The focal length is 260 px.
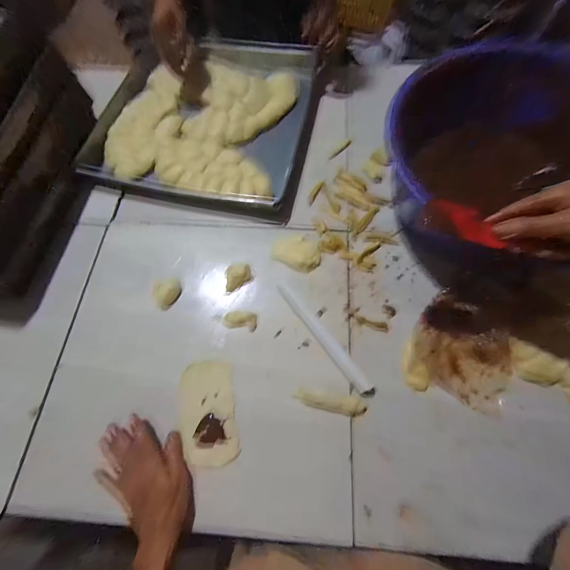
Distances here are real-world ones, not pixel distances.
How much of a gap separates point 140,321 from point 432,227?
1.958 feet

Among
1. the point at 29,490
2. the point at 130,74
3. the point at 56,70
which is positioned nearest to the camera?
the point at 29,490

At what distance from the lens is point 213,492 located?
1.216 feet

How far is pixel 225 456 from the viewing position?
0.389 m

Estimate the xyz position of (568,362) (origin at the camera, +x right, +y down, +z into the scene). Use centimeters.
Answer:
(43.6, 11.9, 39.7)

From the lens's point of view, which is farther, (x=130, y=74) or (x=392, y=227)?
(x=130, y=74)

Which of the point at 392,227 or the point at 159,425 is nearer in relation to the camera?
the point at 159,425

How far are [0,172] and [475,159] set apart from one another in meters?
0.786

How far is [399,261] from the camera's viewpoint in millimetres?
489

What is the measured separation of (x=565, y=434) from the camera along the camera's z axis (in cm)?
38.5

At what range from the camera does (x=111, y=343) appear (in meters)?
0.493

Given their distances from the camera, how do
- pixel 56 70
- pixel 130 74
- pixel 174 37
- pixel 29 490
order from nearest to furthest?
pixel 29 490, pixel 56 70, pixel 174 37, pixel 130 74

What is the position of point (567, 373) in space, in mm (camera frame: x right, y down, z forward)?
(433, 136, 395)

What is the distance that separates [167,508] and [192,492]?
34 millimetres

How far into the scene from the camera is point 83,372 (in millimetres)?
460

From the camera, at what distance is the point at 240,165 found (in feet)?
1.832

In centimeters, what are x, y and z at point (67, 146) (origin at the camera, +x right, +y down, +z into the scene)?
(-44.8, -28.5, 53.2)

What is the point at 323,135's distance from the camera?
0.600 metres

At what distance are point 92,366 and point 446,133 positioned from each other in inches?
29.49

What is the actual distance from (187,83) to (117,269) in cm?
48.2

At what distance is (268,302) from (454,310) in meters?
0.323

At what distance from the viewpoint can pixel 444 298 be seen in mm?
457

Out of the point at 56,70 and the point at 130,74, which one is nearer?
the point at 56,70
